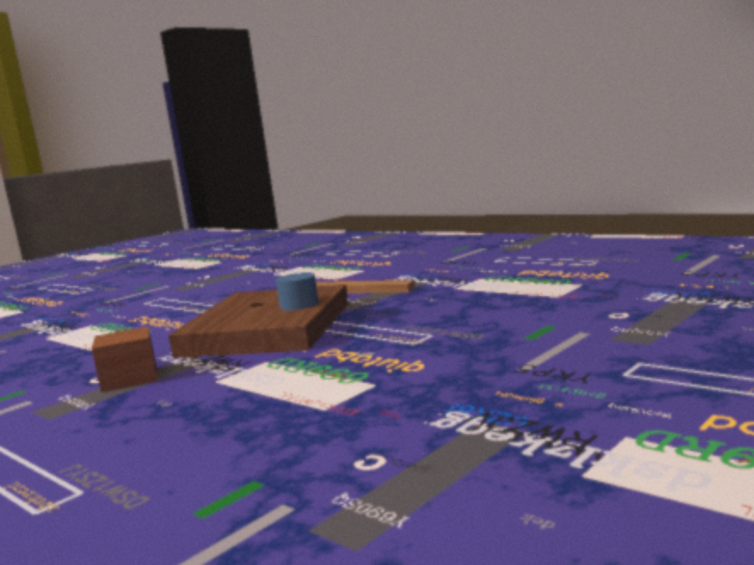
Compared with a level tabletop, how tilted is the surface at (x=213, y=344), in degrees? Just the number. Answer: 90
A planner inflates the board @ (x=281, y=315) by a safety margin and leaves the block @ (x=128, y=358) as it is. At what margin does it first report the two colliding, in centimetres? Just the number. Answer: 1.5
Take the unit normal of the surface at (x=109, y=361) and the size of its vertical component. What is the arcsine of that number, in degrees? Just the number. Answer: 0
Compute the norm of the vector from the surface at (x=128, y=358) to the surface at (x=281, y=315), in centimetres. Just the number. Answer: 9.8
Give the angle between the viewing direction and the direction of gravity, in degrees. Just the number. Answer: 78
